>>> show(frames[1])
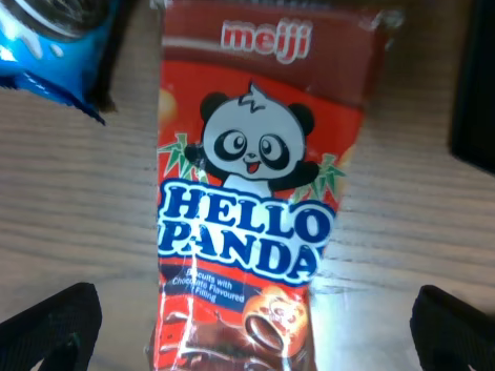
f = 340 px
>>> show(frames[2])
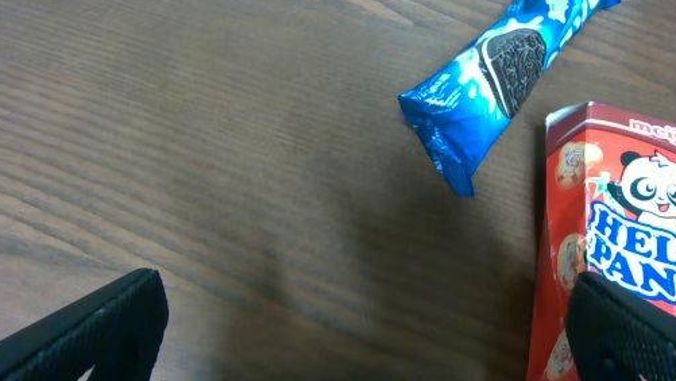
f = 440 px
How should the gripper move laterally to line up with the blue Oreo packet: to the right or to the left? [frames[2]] right
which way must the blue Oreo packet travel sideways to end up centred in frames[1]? right
